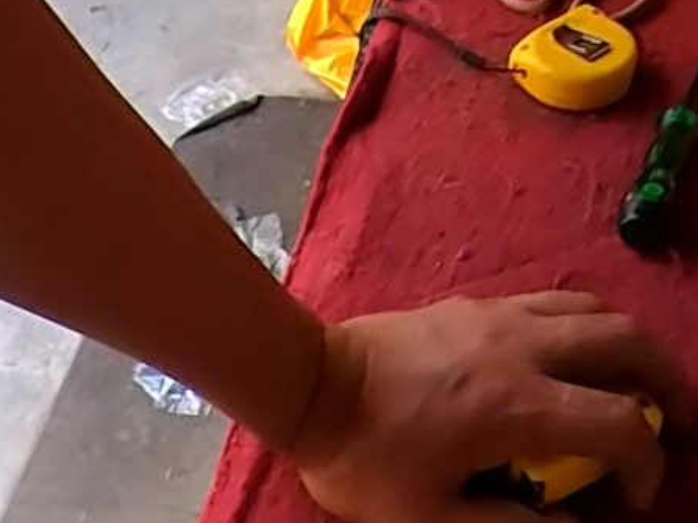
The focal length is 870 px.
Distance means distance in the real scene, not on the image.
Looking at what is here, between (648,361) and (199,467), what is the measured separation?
3.394ft

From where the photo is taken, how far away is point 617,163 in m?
0.506

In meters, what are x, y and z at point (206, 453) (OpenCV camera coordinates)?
(-0.216, 0.292, 1.323)

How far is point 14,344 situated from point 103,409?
237mm

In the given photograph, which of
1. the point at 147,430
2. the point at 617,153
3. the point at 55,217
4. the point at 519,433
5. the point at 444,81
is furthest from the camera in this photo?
the point at 147,430

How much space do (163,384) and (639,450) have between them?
1.149 meters

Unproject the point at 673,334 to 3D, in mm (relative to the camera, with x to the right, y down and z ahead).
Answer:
(158, 36, 420)

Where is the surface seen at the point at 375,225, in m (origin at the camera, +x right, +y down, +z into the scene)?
(0.015, -0.020, 0.486)

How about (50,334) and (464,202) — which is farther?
(50,334)

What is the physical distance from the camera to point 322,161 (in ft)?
1.703

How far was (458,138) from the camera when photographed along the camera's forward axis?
539 millimetres

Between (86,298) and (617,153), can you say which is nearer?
(86,298)

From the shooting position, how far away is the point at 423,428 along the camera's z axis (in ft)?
1.128

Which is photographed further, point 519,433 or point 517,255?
point 517,255

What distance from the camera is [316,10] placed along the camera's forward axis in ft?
6.057

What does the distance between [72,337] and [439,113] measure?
1.089 meters

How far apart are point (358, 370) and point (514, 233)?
0.506ft

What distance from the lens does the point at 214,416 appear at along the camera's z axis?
135.2 cm

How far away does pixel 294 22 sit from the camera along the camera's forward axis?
187.4cm

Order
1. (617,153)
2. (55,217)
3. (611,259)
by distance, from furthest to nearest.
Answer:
(617,153)
(611,259)
(55,217)

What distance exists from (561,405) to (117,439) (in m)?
1.117

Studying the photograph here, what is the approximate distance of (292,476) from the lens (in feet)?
1.270

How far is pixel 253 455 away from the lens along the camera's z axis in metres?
0.396
